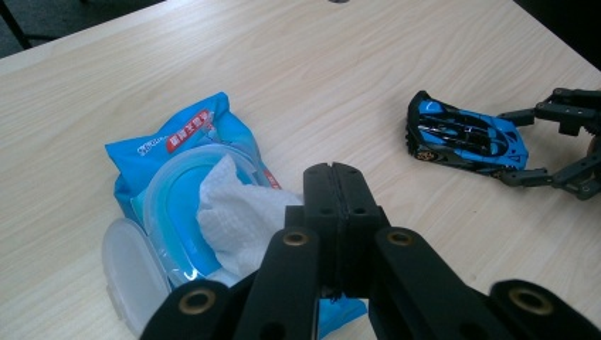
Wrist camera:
Seen from the camera, of the spot at 233,64 and the spot at 454,53 the further one is the spot at 454,53.
The camera's distance to the spot at 36,24 comes out to 42 inches.
From the spot at 36,24 to the spot at 23,179 it is 47 inches.
The vector from the spot at 233,64 to the spot at 454,53 has a length of 12 inches.
Looking at the spot at 478,225 and the spot at 170,285, the camera sits closer to the spot at 170,285.
Measured from the camera, the spot at 30,71 is 12 inches away.
distance from the spot at 30,71 to the spot at 478,225 is roughly 19 inches
The camera depth at the spot at 23,179 is 10 inches.
